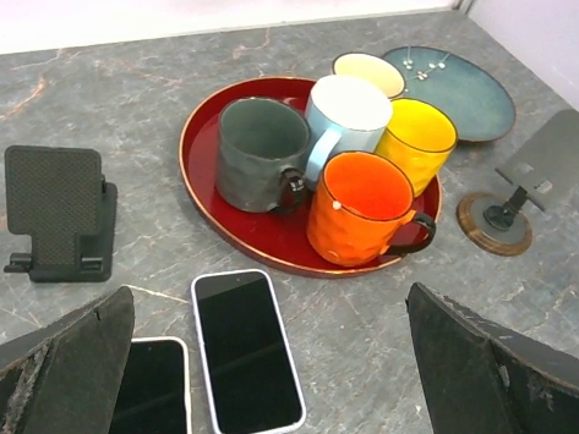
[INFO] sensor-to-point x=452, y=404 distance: 4.4 in
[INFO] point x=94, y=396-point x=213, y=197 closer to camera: point x=94, y=396
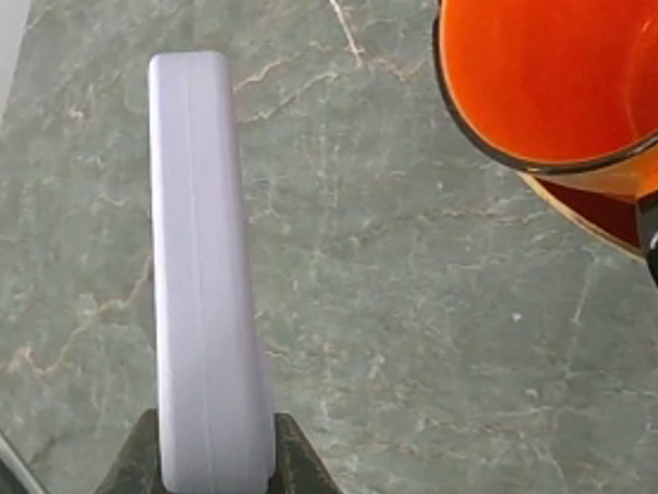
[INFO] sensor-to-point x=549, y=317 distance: 12.2 in
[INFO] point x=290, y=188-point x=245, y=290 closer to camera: point x=245, y=290
